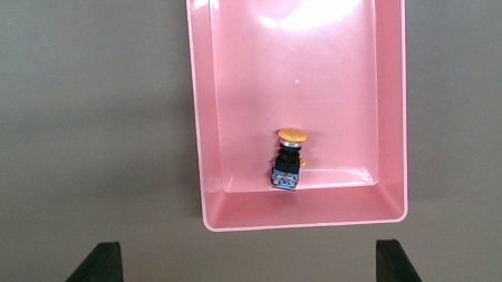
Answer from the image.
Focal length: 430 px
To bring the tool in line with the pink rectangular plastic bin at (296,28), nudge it right.
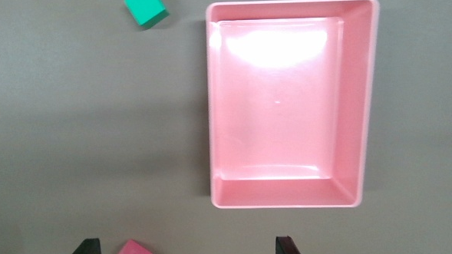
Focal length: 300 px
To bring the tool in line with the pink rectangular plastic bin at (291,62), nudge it right.
